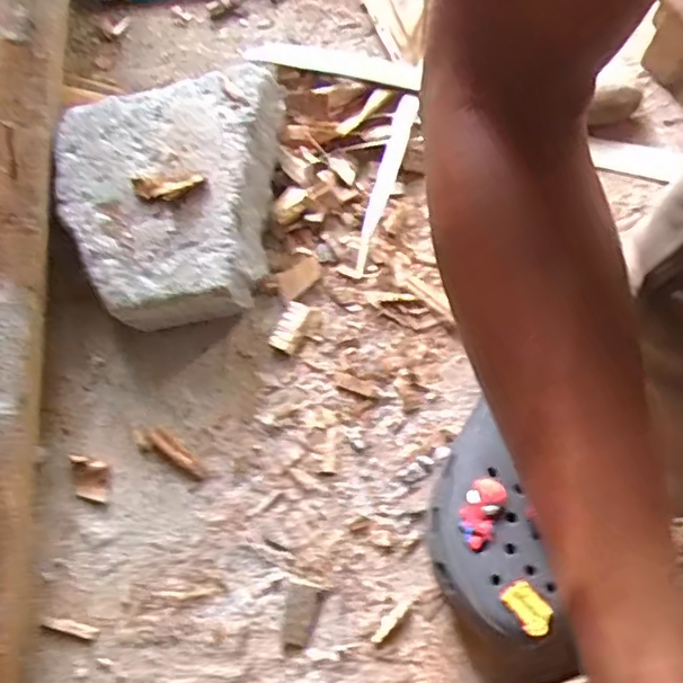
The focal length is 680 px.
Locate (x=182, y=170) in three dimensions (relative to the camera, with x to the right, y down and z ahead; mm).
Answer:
(-128, -137, 543)

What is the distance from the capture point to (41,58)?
57.4cm

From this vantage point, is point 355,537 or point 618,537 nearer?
point 618,537

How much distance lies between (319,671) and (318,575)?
63mm

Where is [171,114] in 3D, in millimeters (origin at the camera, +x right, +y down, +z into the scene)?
(-140, -188, 560)

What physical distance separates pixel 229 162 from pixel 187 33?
9.29 inches

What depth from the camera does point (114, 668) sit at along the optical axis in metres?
0.47

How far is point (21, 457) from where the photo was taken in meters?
0.48

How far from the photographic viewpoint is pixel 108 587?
494 millimetres

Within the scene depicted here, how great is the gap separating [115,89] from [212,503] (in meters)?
0.42

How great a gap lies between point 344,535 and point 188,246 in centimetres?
25.1

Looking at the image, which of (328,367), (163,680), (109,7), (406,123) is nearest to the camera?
(163,680)

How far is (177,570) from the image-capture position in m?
0.50

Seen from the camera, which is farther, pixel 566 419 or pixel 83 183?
pixel 83 183

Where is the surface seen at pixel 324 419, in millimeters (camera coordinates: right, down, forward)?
(-14, 62, 532)

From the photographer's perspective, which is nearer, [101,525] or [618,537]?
[618,537]

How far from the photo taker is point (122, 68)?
0.68 meters

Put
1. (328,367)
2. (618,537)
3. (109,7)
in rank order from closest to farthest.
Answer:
(618,537)
(328,367)
(109,7)

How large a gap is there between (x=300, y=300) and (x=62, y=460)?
0.745 ft

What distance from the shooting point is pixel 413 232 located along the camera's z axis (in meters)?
0.59

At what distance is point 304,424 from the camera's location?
0.53m

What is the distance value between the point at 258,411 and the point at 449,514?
171mm

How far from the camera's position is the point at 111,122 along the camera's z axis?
565 millimetres
